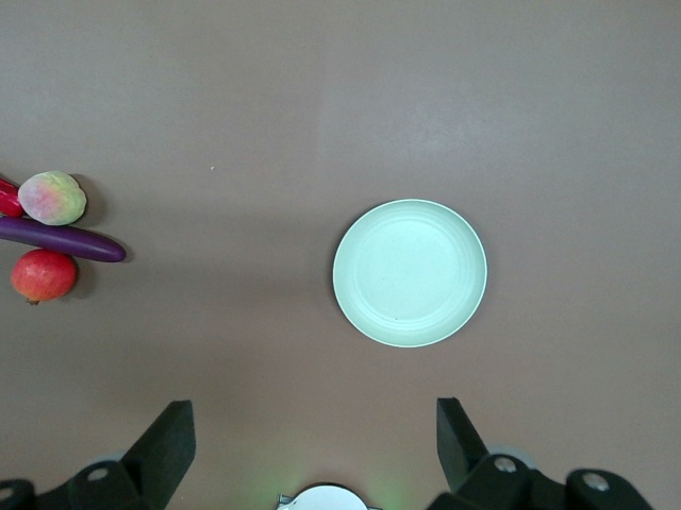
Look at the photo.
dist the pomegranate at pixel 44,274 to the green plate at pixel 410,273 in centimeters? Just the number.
53.5
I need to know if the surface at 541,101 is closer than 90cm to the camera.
Yes.
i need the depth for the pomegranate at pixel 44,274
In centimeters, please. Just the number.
59.0
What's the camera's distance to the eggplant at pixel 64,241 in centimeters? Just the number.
60.2
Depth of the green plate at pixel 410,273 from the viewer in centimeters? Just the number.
62.5
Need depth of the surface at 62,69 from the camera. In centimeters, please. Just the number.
58.9
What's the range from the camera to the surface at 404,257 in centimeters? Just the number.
62.1
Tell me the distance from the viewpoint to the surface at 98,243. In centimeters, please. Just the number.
61.4
